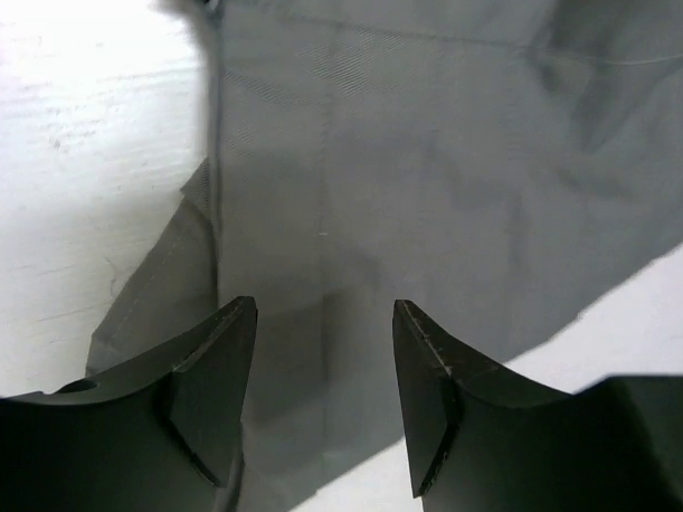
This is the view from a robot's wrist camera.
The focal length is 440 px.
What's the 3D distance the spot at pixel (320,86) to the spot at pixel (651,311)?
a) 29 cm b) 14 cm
a)
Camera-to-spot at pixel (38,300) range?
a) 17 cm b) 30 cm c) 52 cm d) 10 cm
a)
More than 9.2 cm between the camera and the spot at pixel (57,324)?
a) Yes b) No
a)
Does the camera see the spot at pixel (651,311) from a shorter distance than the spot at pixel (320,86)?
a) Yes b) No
b)
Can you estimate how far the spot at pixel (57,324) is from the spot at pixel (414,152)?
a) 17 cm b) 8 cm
a)
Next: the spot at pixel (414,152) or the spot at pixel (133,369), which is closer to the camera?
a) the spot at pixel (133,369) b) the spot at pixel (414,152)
a)
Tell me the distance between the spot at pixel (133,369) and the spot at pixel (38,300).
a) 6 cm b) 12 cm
b)
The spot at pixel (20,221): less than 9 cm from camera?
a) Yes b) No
b)
